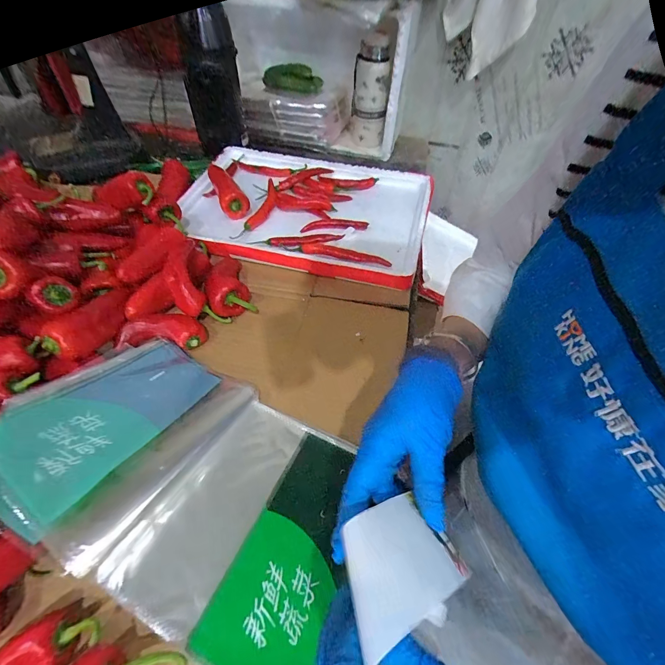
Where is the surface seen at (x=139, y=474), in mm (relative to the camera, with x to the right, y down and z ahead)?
(-182, 134, 317)

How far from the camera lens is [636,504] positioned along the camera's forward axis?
0.560 ft

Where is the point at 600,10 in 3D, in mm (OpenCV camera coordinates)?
(527, -634, 664)

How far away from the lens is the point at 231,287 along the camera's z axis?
0.45m

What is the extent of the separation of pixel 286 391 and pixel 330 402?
0.06 meters

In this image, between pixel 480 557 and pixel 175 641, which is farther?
pixel 480 557

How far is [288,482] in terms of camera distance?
33.8cm

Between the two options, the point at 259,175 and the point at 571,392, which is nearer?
the point at 571,392

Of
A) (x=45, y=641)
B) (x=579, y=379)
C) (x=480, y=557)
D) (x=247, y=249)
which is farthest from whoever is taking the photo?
(x=247, y=249)

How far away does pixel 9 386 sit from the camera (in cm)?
32.2

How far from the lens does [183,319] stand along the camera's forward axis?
17.15 inches

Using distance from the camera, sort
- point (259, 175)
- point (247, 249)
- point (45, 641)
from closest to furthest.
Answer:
point (45, 641)
point (247, 249)
point (259, 175)

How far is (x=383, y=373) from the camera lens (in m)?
0.42

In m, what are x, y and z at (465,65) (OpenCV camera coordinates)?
(0.315, -0.634, 0.800)

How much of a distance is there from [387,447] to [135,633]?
0.813 ft

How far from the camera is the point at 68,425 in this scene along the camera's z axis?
321 millimetres

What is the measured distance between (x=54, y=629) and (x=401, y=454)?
28.5 centimetres

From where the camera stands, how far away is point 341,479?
34.0 cm

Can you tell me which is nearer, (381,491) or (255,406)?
(381,491)

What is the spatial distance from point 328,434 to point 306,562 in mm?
118

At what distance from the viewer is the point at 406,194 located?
633 millimetres

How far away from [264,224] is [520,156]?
2.261ft

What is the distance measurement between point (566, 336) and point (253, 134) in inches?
32.57
